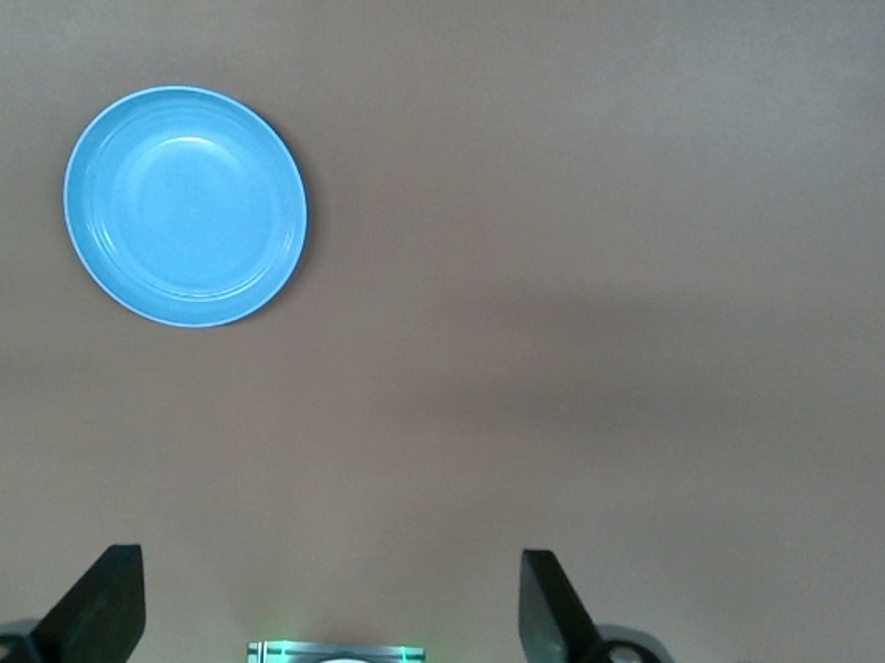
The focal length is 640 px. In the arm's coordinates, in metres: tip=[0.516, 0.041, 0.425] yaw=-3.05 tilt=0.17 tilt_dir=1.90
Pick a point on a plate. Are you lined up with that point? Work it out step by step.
Plate: at (183, 189)
Where the gripper would land: (343, 265)
Error right in the picture: about -0.133 m
Error up in the picture: about 0.067 m
Picture right, in the arm's axes = (cos(yaw), sin(yaw)) = (cos(-3.05), sin(-3.05)) = (-0.996, -0.091)
Picture up, in the arm's axes = (-sin(yaw), cos(yaw)) = (0.091, -0.996)
Move = error right * picture right + error up * picture up = -0.133 * (-0.996, -0.091) + 0.067 * (0.091, -0.996) = (0.139, -0.055) m
Target = tip + move = (0.516, 0.041) + (0.139, -0.055) = (0.655, -0.014) m
Distance to move = sqrt(0.139^2 + (-0.055)^2) = 0.149 m
Lined up (within 0.02 m)? 0.149 >= 0.02, so no
